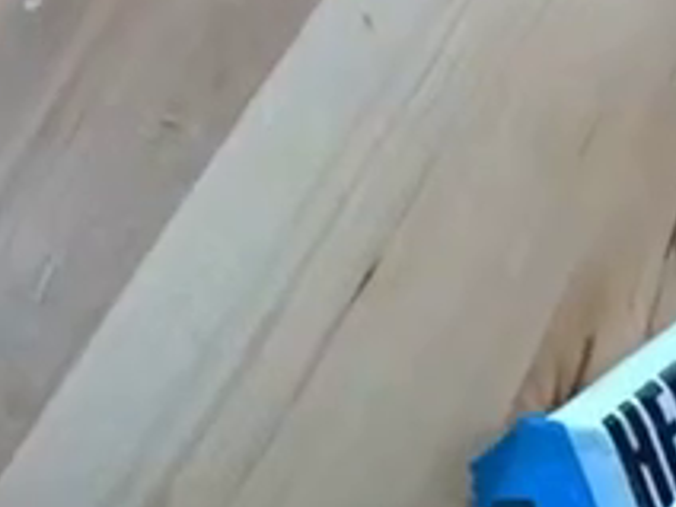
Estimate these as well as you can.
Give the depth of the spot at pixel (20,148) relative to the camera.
About 9.5 centimetres.

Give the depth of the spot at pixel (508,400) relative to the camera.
About 11.9 centimetres.

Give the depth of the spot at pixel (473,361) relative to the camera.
About 11.7 centimetres.

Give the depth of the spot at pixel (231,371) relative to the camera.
About 10.2 centimetres.

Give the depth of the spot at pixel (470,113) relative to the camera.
About 12.1 centimetres.

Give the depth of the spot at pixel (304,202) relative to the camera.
About 10.8 centimetres.

